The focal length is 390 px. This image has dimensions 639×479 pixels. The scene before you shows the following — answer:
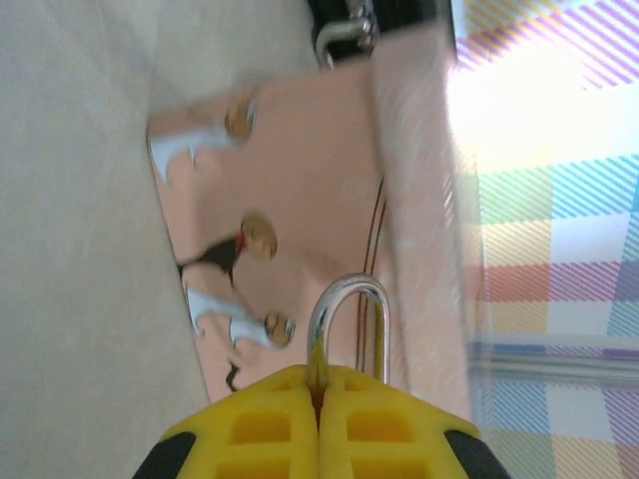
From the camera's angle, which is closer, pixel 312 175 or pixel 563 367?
pixel 312 175

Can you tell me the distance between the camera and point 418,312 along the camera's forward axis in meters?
0.092

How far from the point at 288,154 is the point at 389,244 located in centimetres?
3.3

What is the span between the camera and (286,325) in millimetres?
110

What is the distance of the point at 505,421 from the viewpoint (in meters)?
0.695

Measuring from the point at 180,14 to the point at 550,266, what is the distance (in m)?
0.621

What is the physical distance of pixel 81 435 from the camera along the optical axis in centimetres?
9.2

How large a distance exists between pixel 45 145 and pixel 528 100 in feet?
1.577

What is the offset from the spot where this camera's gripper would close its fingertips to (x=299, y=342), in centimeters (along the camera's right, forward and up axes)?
(-0.5, 1.7, 0.7)

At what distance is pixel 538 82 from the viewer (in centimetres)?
42.2

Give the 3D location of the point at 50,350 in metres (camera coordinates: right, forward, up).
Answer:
(-0.059, 0.087, -0.025)

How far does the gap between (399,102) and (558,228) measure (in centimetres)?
56.0

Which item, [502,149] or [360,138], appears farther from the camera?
[502,149]

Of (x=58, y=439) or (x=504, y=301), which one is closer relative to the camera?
(x=58, y=439)

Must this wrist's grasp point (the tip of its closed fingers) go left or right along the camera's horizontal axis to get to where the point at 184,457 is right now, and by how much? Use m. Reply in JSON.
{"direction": "left", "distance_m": 0.020}

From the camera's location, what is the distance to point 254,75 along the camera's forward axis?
169mm

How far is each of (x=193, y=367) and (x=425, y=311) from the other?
0.257ft

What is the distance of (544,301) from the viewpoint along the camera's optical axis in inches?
25.18

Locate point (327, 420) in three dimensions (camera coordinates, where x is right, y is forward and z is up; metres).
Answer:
(0.002, 0.065, -0.030)

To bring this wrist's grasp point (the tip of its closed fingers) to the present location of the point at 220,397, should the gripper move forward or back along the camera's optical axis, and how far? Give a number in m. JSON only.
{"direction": "forward", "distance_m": 0.037}

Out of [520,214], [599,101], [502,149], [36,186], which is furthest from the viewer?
[520,214]

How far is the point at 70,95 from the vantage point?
0.094 metres

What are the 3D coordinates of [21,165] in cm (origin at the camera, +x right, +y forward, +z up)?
(-6.3, 8.4, 1.6)

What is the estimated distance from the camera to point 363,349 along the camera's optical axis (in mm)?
99

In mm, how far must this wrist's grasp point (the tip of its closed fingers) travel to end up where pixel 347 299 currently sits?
23

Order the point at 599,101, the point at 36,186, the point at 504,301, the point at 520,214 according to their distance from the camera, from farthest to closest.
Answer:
the point at 504,301 > the point at 520,214 > the point at 599,101 > the point at 36,186

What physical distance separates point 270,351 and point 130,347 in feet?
0.126
